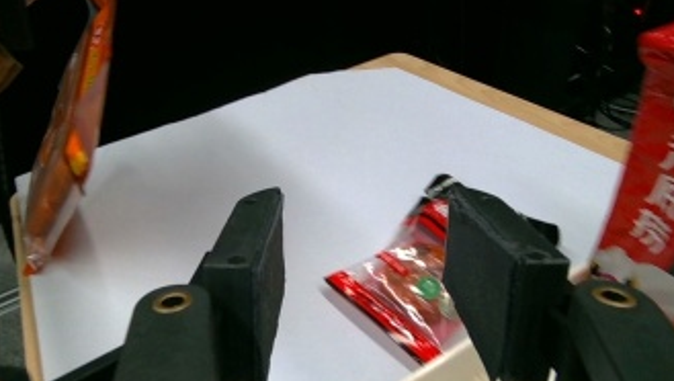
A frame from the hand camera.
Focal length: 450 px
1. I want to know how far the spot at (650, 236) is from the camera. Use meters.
The camera is 0.219 meters from the spot at (650, 236).
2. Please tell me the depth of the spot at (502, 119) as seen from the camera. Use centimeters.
Its depth is about 51.2 centimeters.
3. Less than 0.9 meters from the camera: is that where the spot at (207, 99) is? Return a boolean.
false
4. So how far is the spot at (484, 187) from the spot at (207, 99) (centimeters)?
They're about 107.4 centimeters apart.
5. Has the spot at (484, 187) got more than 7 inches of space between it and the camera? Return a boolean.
true
